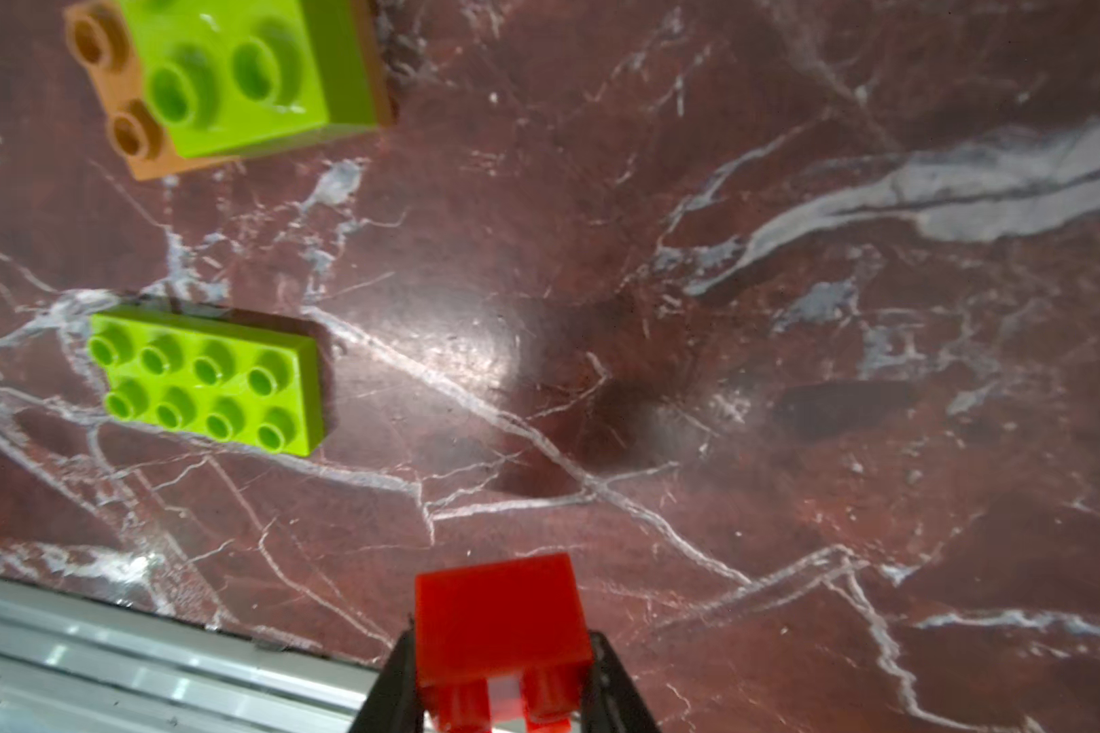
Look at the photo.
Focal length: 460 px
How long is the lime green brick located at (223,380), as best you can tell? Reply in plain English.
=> The actual length of the lime green brick located at (223,380) is close to 6.3 centimeters.
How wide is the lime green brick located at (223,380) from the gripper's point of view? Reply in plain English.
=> From the image, the width of the lime green brick located at (223,380) is estimated at 3.3 centimeters.
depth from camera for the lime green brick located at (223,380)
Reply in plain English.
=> The camera depth at the lime green brick located at (223,380) is 12.4 centimeters.
